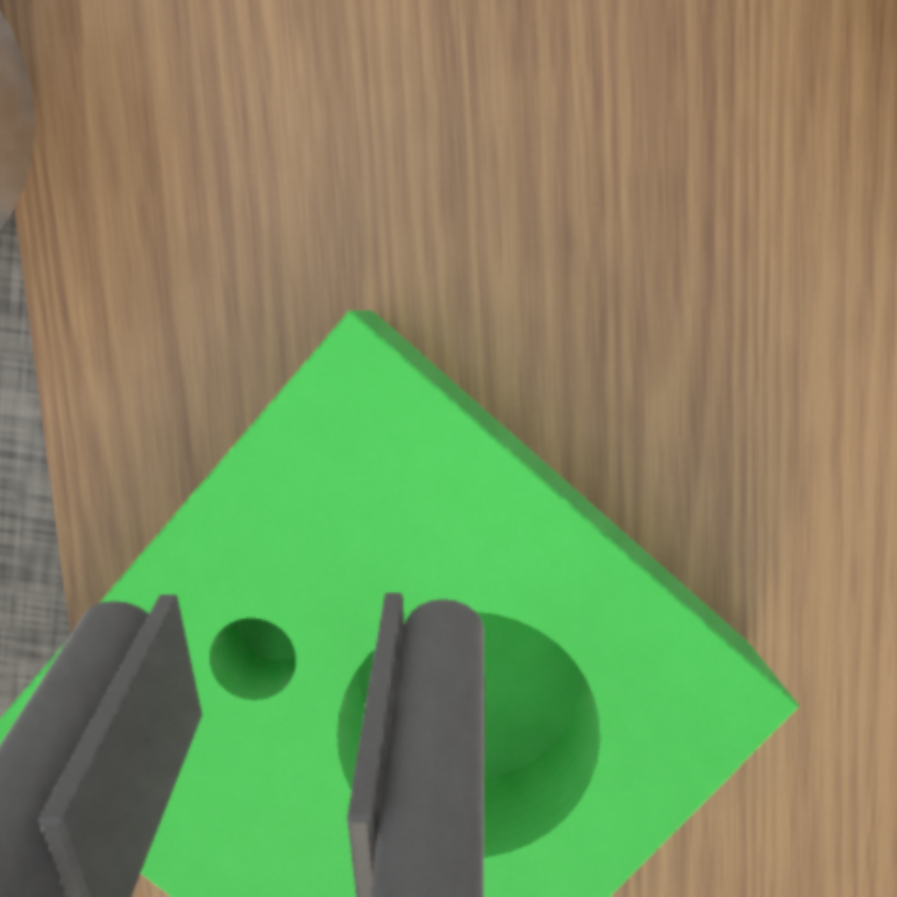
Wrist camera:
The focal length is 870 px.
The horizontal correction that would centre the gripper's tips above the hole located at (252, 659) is 2.8 centimeters.
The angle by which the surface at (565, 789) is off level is 90°.
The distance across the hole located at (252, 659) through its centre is 1.7 centimeters.
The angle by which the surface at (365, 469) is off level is 0°.
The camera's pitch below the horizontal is 81°.
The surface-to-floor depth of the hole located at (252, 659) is 2.0 centimeters.
